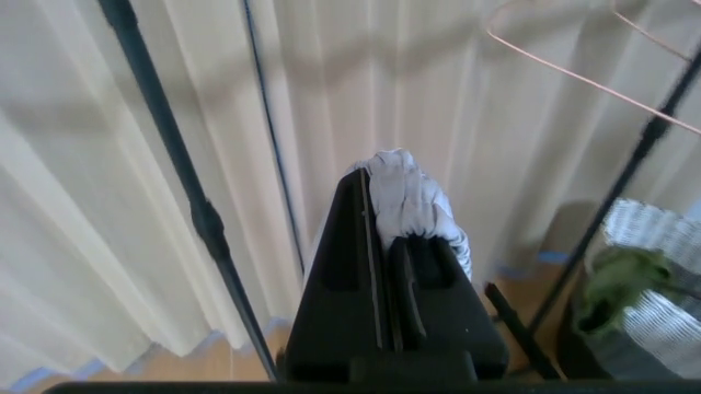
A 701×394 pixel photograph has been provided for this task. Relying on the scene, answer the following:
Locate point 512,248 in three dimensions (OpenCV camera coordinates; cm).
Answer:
(54.6, 17.0, 115.7)

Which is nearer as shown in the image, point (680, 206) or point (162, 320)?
point (162, 320)

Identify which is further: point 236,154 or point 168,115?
point 236,154

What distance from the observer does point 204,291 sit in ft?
3.324

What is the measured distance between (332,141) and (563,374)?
961mm

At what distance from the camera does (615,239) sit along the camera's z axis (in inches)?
36.73

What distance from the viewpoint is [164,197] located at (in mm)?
707

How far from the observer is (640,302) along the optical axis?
71.5 cm

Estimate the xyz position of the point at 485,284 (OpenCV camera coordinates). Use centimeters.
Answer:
(50.2, 31.1, 126.4)

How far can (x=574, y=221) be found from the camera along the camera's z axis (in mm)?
1135

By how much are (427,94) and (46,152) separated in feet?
2.307

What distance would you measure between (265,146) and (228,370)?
0.794 meters

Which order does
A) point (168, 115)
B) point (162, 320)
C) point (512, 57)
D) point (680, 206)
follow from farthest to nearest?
point (680, 206) > point (162, 320) > point (512, 57) > point (168, 115)

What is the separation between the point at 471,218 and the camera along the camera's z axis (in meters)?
1.035

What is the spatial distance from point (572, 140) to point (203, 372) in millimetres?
1249

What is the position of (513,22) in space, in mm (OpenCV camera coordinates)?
(325, -339, 681)

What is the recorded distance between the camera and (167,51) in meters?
0.583

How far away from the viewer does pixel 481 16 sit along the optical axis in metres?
0.613

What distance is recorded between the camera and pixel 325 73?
2.200 feet

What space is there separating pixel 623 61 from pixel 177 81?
0.909 m

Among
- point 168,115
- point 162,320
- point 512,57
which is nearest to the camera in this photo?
point 168,115

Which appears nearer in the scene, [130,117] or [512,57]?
[130,117]

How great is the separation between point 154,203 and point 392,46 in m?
0.611
